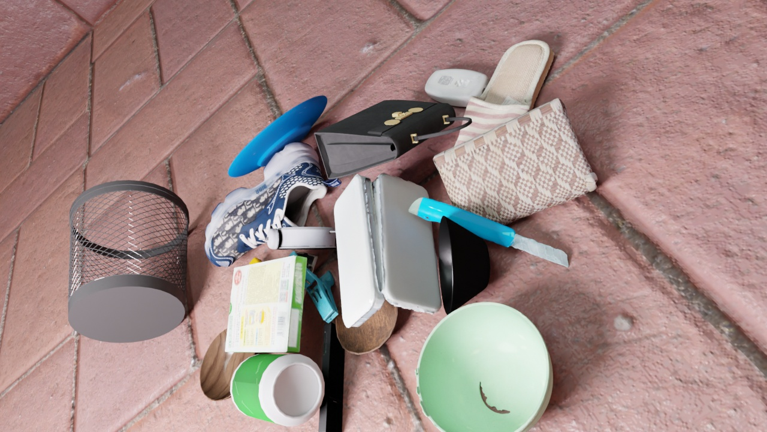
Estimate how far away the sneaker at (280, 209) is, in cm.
95.4
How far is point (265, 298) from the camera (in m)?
0.792
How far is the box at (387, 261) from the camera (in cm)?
76.2
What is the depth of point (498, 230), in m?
0.693
